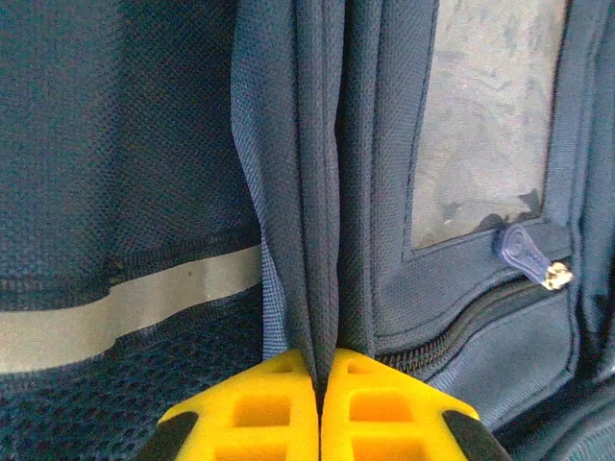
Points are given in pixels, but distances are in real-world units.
- Tell me how far it is between the spot at (x=313, y=140) and the spot at (x=275, y=219). Answer in a sentence.
- I'd say 17 millimeters.
- Tell me how far it is between the spot at (x=268, y=106) and the spot at (x=292, y=306). Answer in a sentence.
- I'd say 40 millimeters.
- Tell me how far it is between the spot at (x=292, y=212) and the spot at (x=311, y=29). Answer in a sentence.
- I'd say 34 millimeters.
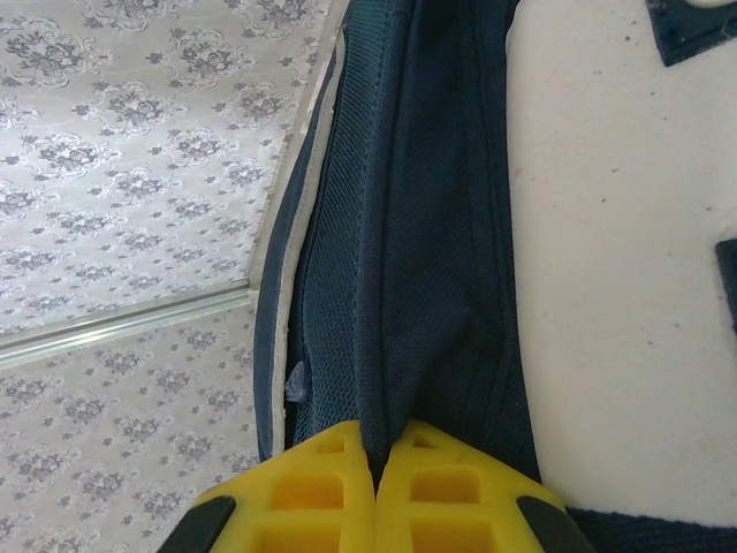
- Tell me how far it is between the spot at (x=63, y=252) and the spot at (x=289, y=60). Answer in a sentence.
- I'd say 373 millimeters.
- Tell me how far it is between the spot at (x=174, y=388) and the spot at (x=99, y=256). Answer in a sentence.
- I'd say 256 millimeters.
- Tell me how far it is between the spot at (x=491, y=172) and the spot at (x=58, y=520). Answer in a sentence.
- I'd say 760 millimeters.
